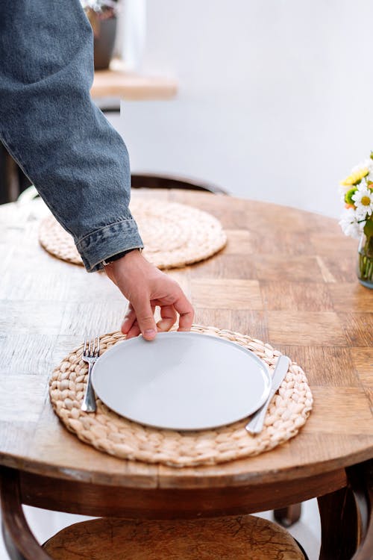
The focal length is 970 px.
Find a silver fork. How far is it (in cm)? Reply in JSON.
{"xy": [90, 360], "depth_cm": 145.8}
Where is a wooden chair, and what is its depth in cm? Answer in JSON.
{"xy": [172, 183], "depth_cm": 257.2}
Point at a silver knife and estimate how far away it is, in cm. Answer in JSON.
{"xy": [274, 387], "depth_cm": 141.1}
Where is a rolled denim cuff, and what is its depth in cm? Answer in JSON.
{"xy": [108, 243], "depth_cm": 148.5}
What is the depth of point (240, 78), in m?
3.28
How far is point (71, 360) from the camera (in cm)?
147.9
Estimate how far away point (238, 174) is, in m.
3.43
